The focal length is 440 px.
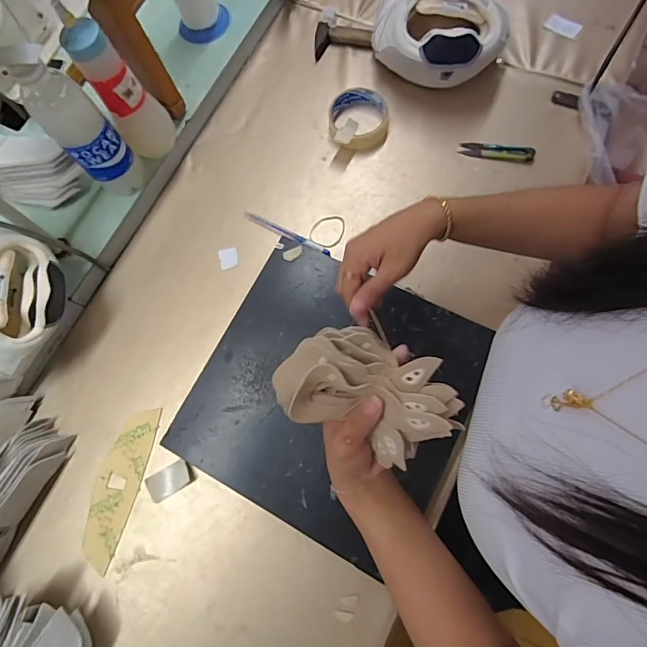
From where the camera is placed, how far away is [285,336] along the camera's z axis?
1.760ft

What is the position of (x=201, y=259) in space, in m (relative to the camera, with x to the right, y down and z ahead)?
(-0.169, -0.089, 0.606)

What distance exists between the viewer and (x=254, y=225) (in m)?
0.61

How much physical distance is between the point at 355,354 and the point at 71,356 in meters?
0.44

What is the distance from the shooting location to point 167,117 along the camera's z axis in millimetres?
610

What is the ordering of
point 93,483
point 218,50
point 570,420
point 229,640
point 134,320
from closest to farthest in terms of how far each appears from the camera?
point 570,420, point 229,640, point 93,483, point 134,320, point 218,50

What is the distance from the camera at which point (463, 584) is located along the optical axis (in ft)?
1.24

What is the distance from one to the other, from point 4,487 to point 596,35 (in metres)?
0.98

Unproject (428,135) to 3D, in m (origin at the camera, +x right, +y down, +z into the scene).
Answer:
(0.149, -0.266, 0.618)

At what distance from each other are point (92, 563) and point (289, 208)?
1.653 feet

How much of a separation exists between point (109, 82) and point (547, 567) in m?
0.62

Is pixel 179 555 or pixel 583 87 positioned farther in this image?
pixel 583 87

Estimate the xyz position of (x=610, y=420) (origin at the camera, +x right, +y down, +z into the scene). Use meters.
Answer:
(0.157, 0.053, 0.238)

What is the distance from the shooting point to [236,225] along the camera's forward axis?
2.011 feet

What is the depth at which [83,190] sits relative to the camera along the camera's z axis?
608 millimetres

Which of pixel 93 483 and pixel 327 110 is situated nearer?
pixel 93 483

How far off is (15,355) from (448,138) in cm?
61.6

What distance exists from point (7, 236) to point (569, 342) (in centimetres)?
57.5

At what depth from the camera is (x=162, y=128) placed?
61.3cm

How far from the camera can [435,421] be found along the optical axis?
329 mm

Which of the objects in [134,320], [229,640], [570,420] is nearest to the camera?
[570,420]

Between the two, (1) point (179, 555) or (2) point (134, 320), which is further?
(2) point (134, 320)

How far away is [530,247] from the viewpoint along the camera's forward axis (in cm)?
44.4
